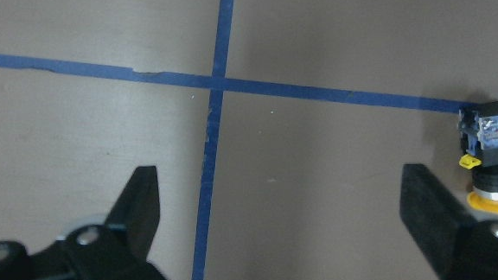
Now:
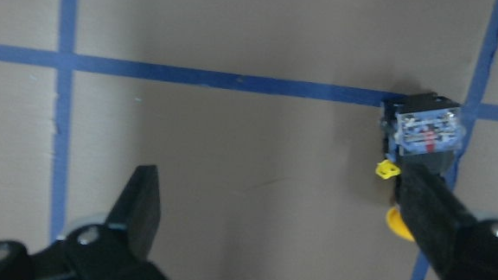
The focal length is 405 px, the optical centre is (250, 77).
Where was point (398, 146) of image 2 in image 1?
[479, 142]
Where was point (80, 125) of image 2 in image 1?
[225, 133]
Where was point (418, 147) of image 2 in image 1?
[494, 142]
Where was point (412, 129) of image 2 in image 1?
[490, 129]
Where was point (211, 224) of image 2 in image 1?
[323, 211]
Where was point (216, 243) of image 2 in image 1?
[327, 227]
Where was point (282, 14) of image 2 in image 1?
[384, 44]
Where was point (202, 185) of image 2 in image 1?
[318, 179]
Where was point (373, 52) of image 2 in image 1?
[453, 71]
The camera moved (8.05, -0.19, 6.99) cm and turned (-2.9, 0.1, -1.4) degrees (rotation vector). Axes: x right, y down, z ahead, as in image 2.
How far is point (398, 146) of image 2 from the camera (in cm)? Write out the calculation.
In image 1: (479, 142)
Lens distortion: small
Without the rotation = (479, 142) rotated by (2.9, -0.1, 1.4) degrees = (475, 127)
Disparity in x = 475 - 398 = 77 px
Pixels from centre = 475 - 250 = 225 px
Depth = (focal length * move right - pixels from centre * move ahead) / disparity = (405 * 8.05 - 225 * 6.99) / 77 = (3260.25 - 1572.75) / 77 = 1687.5 / 77 = 21.9 cm
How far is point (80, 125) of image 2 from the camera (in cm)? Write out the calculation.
In image 1: (225, 133)
Lens distortion: small
Without the rotation = (225, 133) rotated by (2.9, -0.1, 1.4) degrees = (223, 112)
Disparity in x = 223 - 80 = 143 px
Pixels from centre = 223 - 250 = -27 px
Depth = (focal length * move right - pixels from centre * move ahead) / disparity = (405 * 8.05 - (-27) * 6.99) / 143 = (3260.25 - (-188.73)) / 143 = 3448.98 / 143 = 24.1 cm
